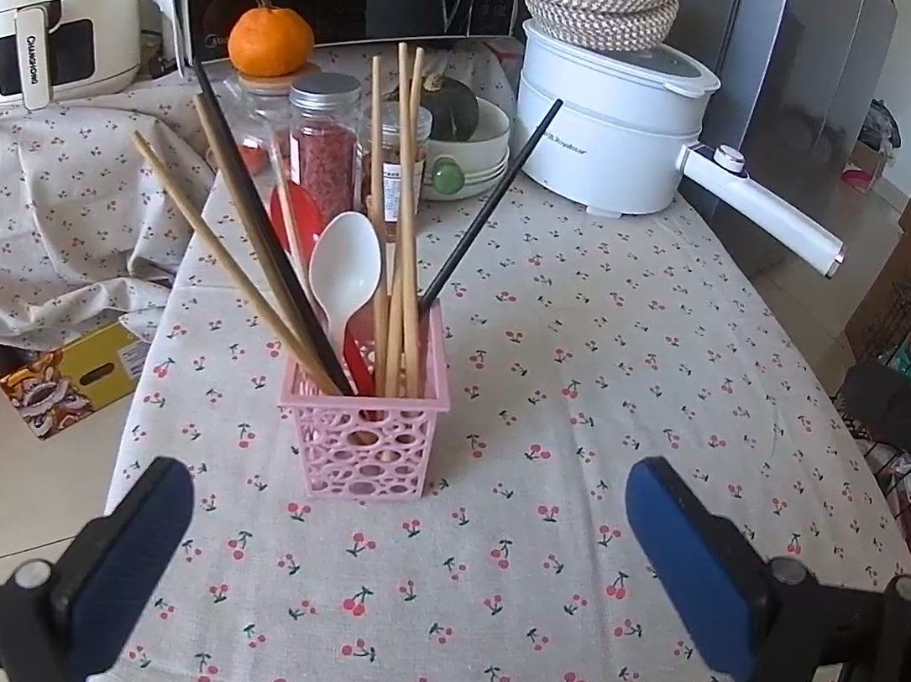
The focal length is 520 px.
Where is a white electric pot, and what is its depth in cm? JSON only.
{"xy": [623, 140], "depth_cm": 47.1}
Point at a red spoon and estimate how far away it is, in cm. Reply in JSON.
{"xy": [306, 212], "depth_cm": 26.2}
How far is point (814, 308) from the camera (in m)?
0.99
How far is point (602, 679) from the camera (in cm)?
21.4
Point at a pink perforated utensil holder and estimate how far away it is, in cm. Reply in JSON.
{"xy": [362, 447], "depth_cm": 25.5}
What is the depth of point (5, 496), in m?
0.53
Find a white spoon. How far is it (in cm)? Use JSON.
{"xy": [343, 269], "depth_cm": 26.4}
